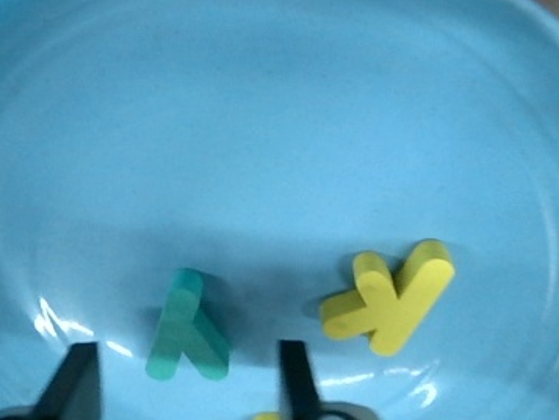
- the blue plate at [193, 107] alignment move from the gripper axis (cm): 0.3 to the right, 7.2 up
